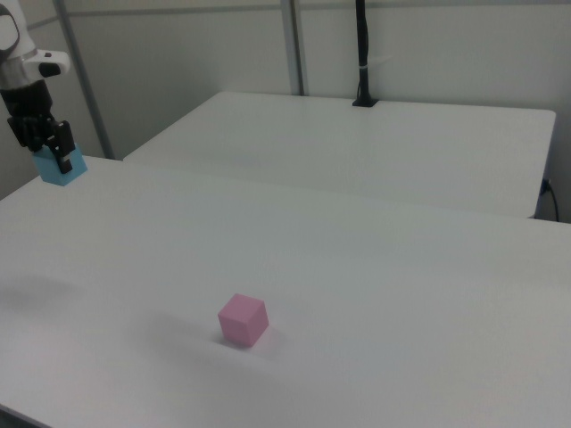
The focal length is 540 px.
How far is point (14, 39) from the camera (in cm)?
82.9
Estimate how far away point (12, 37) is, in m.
0.825
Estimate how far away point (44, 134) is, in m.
0.968
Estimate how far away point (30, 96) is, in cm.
92.0
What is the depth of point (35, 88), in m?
0.921
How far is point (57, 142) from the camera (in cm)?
95.9
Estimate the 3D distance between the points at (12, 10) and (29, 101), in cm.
14.6
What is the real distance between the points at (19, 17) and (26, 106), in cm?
14.4
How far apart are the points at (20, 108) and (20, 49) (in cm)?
10.0
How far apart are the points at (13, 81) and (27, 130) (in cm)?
11.0
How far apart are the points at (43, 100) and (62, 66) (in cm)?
7.4
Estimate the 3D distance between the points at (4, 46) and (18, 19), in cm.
8.6
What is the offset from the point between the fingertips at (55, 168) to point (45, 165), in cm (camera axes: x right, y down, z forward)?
-2.5, -0.8, 1.1
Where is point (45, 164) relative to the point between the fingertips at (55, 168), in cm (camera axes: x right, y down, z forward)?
-2.4, -1.0, 1.2
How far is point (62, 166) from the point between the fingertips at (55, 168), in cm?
3.9
